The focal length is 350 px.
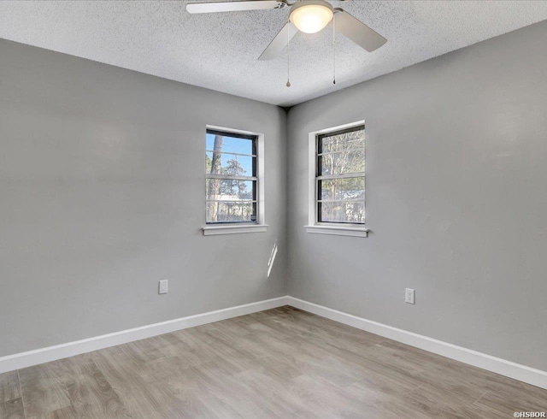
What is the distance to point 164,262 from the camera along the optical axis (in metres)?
3.22

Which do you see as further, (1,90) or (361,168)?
(361,168)

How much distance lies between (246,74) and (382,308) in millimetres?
2455

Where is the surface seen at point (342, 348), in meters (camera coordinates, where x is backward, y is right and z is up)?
(-2.87, 0.57, -1.15)

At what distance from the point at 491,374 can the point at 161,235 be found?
9.25 feet

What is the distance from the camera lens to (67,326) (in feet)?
8.91

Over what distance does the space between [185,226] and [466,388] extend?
2567 millimetres

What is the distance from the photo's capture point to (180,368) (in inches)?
99.0

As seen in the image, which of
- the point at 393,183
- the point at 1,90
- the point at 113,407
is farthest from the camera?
the point at 393,183

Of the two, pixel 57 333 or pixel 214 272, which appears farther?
pixel 214 272

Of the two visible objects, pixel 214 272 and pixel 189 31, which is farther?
pixel 214 272

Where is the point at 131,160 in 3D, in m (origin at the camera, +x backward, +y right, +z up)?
(-3.03, -1.24, 0.43)

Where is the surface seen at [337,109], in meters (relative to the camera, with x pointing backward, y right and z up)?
(-3.60, 0.66, 1.04)

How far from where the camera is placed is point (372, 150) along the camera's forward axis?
327 centimetres

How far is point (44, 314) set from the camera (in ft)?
8.61

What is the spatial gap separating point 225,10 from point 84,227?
205cm

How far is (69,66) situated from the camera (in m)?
2.73

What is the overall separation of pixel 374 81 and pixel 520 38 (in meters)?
1.15

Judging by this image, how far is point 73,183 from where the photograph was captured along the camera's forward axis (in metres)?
2.74

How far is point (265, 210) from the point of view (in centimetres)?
400

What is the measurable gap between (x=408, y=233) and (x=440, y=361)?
1.01 m

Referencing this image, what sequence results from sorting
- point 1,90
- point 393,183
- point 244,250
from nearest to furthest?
point 1,90
point 393,183
point 244,250

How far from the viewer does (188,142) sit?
338cm
